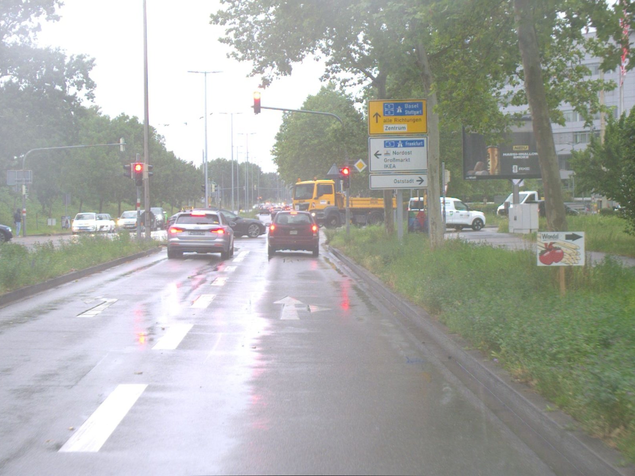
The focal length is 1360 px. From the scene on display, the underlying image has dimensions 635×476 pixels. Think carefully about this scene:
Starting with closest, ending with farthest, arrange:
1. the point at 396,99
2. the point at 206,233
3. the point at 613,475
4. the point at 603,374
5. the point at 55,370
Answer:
the point at 613,475 → the point at 603,374 → the point at 55,370 → the point at 206,233 → the point at 396,99

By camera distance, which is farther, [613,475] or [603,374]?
[603,374]

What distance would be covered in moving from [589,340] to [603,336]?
0.74 meters

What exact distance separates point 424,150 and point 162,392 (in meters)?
34.0

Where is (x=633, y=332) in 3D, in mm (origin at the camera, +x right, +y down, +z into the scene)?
(2471, 731, 10669)

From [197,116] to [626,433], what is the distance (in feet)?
122

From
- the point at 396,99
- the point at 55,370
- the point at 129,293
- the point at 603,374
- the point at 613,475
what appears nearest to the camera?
the point at 613,475

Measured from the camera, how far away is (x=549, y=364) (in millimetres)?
10306

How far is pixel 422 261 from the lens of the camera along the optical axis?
2449 cm

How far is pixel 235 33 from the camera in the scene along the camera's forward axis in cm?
4439

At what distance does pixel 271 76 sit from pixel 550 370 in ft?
116

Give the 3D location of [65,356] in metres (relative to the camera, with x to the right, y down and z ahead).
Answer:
(-2.53, 1.19, 13.62)

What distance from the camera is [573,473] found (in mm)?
8228

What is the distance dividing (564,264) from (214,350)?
4.78 m

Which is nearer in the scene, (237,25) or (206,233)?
(206,233)

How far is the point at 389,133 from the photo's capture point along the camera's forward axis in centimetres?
4468

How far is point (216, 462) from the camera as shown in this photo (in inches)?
325

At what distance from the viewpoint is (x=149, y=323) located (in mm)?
17978

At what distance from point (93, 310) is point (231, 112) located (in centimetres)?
2538

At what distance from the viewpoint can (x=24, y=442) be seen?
8.95 meters

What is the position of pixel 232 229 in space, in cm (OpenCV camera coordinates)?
(-251, -26, 4015)

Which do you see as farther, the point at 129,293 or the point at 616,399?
the point at 129,293

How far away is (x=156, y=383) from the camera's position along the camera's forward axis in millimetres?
11916
